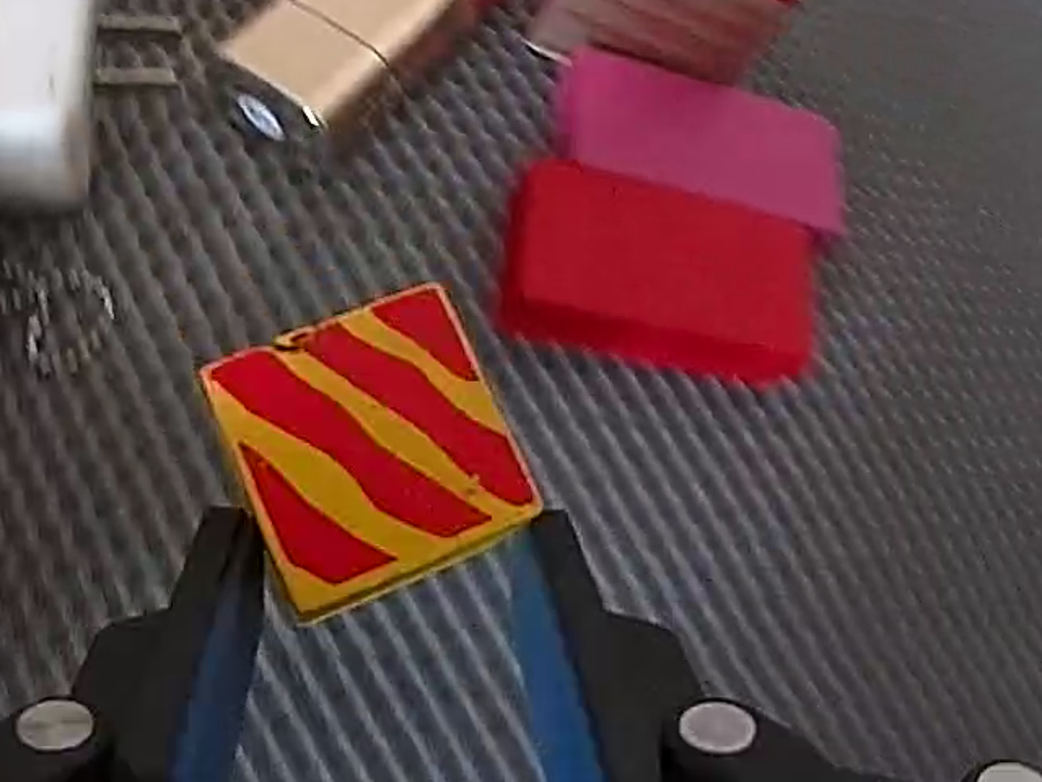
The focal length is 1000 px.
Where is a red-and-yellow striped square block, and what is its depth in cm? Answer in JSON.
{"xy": [370, 448], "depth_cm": 11.6}
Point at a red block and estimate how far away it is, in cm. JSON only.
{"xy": [655, 269], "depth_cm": 17.8}
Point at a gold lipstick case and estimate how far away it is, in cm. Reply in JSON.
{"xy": [386, 25], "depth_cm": 18.3}
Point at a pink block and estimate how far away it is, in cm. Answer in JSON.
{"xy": [704, 131], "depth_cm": 19.4}
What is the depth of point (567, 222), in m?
0.179
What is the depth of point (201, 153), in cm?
18.8
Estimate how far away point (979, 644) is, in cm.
17.6
